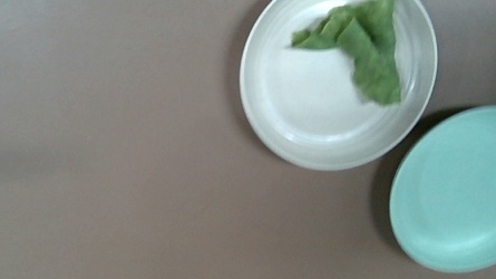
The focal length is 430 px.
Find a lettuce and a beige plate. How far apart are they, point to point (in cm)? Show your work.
Lettuce: pixel (365, 44), depth ~ 41.0 cm
Beige plate: pixel (303, 99), depth ~ 44.9 cm
Difference in the image plane ~ 7.1 cm
Depth difference = 44.9 - 41.0 = 3.9 cm
Straight-line distance = sqrt(difference in the image plane**2 + depth difference**2) = sqrt(7.1**2 + 3.9**2) = 8.1 cm
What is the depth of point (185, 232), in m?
0.49
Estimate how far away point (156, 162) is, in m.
0.46
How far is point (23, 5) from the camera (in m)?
0.40
